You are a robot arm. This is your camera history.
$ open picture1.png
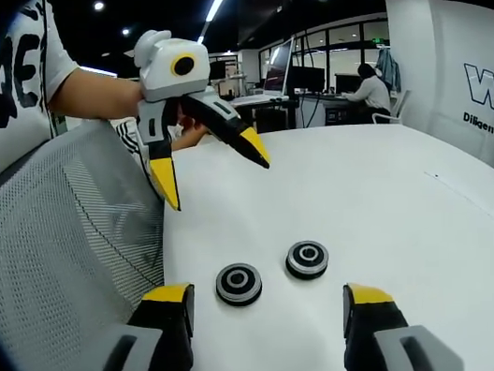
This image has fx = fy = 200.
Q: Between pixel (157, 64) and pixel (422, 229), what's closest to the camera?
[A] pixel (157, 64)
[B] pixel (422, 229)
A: A
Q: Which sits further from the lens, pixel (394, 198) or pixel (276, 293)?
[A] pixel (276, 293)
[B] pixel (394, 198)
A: B
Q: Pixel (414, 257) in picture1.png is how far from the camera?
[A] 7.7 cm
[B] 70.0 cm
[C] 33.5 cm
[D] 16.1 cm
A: D
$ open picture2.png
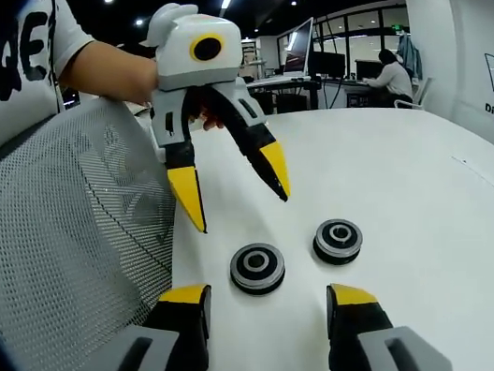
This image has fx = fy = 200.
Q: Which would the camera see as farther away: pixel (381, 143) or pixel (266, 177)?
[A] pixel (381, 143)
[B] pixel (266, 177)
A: A
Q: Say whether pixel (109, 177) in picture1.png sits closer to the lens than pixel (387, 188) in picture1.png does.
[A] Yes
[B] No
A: A
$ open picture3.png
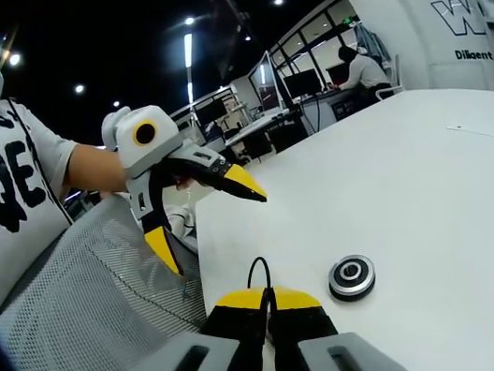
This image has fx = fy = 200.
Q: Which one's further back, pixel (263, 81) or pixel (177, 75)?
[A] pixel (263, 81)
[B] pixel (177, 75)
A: B
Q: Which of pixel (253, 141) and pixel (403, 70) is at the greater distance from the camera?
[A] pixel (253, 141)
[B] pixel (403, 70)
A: A
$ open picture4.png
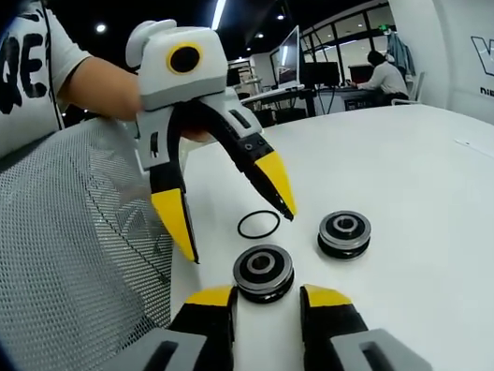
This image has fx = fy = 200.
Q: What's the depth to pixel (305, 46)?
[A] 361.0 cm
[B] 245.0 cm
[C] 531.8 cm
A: A
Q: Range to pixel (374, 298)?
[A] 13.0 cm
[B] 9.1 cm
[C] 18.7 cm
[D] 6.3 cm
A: B
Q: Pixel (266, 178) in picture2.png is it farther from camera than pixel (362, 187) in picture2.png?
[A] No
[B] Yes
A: A
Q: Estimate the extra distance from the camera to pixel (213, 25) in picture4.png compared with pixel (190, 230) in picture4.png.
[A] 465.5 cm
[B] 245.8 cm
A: B
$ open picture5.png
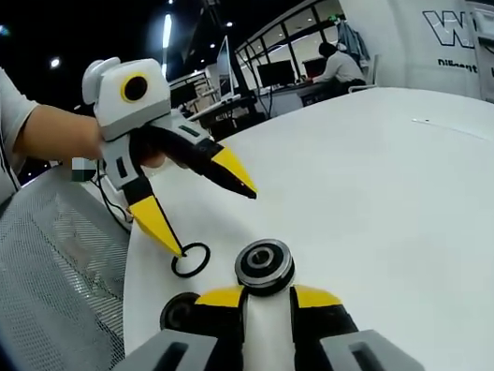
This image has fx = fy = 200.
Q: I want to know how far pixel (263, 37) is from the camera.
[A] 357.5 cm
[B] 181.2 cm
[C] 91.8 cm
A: A
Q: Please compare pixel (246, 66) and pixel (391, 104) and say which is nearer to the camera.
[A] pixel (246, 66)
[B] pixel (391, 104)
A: B
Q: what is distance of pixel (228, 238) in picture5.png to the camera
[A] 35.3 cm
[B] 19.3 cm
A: B
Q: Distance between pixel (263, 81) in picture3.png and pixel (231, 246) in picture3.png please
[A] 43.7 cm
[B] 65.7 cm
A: B
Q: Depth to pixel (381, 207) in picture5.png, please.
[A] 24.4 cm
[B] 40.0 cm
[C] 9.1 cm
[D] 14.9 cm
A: D
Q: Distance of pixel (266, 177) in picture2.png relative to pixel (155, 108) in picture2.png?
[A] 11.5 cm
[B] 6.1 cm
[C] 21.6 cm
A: A
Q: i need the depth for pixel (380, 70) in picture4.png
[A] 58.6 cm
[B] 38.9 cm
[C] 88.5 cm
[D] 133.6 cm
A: D
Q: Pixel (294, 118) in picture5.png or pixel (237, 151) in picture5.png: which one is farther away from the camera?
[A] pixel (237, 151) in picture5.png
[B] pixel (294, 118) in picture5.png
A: B
